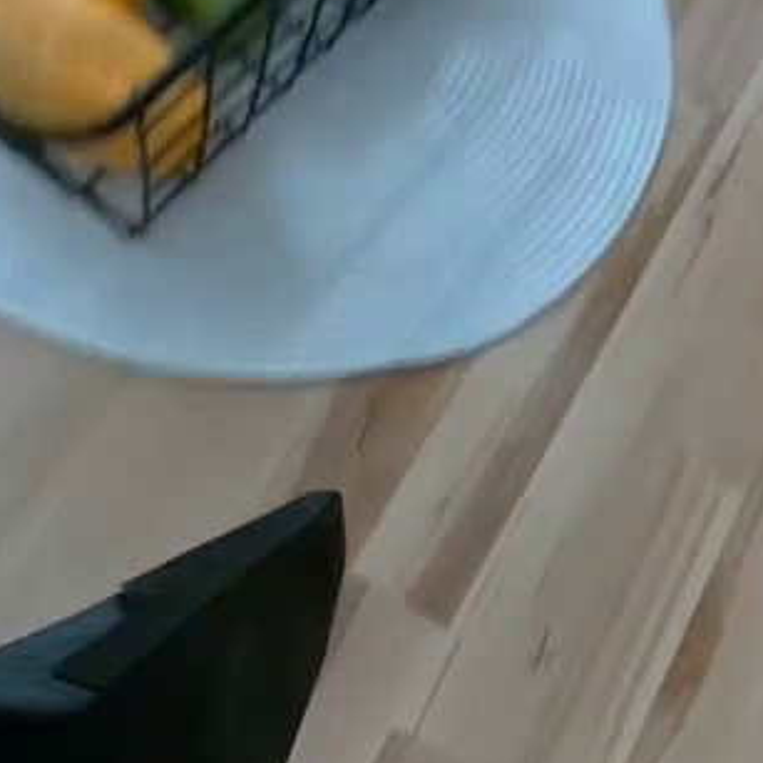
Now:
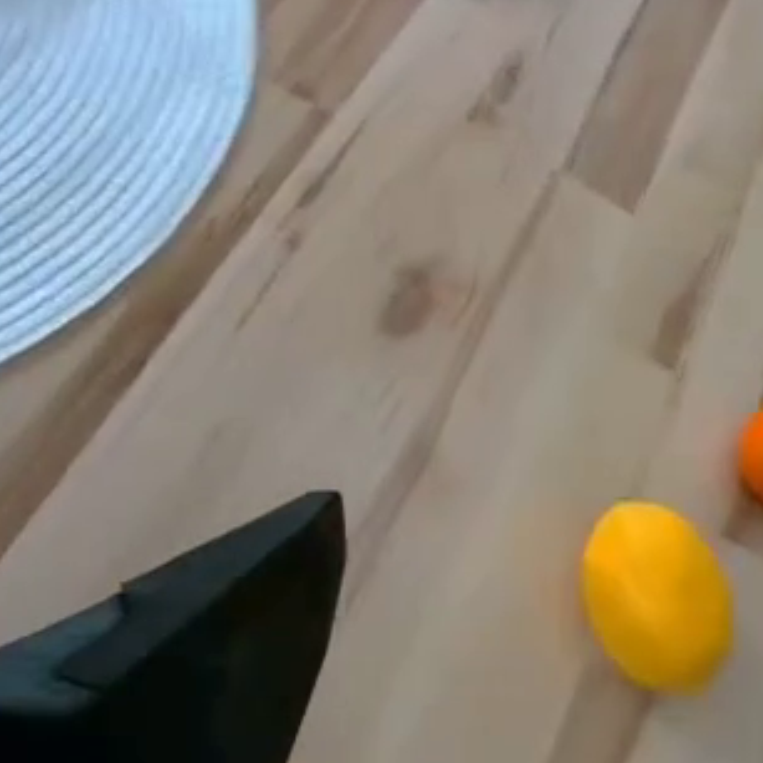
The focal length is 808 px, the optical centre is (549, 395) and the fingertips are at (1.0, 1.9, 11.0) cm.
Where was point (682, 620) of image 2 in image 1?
out of view
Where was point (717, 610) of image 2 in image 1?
out of view
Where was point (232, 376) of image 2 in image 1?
[673, 333]
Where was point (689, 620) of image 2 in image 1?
out of view
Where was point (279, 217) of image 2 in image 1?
[696, 204]
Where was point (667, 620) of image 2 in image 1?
out of view
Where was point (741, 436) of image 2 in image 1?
out of view
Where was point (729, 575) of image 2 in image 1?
out of view
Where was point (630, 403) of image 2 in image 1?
out of view
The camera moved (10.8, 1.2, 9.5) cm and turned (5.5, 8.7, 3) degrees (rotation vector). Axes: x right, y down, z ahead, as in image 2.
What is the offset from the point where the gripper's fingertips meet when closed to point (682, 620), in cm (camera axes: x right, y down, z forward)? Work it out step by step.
Same point in image 1: out of view, so can't triangulate
Depth ~ 26.2 cm
Right of the camera = (x - centre x) * depth / focal length = (682 - 549) * 26.2 / 808 = 4.3 cm
Down from the camera = (y - centre y) * depth / focal length = (620 - 395) * 26.2 / 808 = 7.3 cm
From the fingertips = (right, down, depth) - fingertips = (4.3, 7.3, 26.2) - (1.0, 1.9, 11.0) = (3.3, 5.4, 15.2) cm
Would closing now pinch that exact spot? no
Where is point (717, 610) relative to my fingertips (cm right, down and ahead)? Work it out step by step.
Same point in image 1: out of view, so can't triangulate
Depth ~ 26.8 cm
Right of the camera = (x - centre x) * depth / focal length = (717 - 549) * 26.8 / 808 = 5.6 cm
Down from the camera = (y - centre y) * depth / focal length = (610 - 395) * 26.8 / 808 = 7.1 cm
From the fingertips = (right, down, depth) - fingertips = (5.6, 7.1, 26.8) - (1.0, 1.9, 11.0) = (4.6, 5.2, 15.8) cm
Would closing now pinch that exact spot? no
